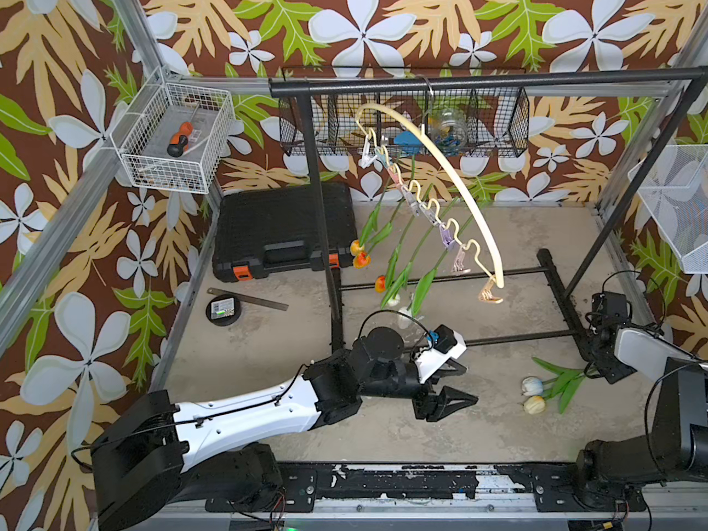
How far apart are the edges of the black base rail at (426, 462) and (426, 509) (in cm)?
7.7
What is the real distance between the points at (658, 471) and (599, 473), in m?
0.16
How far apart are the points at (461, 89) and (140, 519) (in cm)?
62.4
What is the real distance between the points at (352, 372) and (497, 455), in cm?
41.7
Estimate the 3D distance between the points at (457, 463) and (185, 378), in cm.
61.8
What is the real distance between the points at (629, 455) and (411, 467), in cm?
39.4
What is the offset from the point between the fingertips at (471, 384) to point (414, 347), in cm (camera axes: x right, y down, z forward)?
-10.1, -8.2, -6.7
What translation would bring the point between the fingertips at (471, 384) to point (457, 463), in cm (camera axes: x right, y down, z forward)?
-0.6, 19.3, 10.7
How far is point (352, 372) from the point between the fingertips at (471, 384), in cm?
22.2
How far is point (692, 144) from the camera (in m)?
0.90
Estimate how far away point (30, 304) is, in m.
0.56
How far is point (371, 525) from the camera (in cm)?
72.8
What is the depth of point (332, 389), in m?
0.58
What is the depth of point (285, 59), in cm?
91.6
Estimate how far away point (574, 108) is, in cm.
101.8
